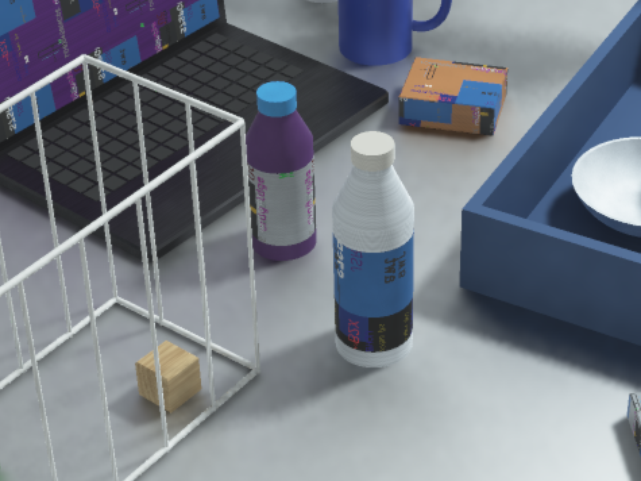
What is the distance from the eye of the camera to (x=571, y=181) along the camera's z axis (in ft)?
4.58

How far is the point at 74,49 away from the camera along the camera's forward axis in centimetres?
146.8

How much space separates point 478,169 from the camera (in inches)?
55.88

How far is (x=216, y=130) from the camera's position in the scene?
1.46 metres

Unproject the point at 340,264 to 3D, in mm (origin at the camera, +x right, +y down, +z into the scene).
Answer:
(14, 17, 1175)

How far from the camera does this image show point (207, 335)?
3.744 ft

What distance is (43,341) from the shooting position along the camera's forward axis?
4.108 ft

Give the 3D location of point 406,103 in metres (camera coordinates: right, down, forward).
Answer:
(0.076, -0.121, 1.463)

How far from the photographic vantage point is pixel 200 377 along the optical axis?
1.20 metres

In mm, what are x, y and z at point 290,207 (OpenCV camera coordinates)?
(-23, -26, 1294)

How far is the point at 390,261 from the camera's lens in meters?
1.16

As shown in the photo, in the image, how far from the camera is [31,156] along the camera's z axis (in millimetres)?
1429
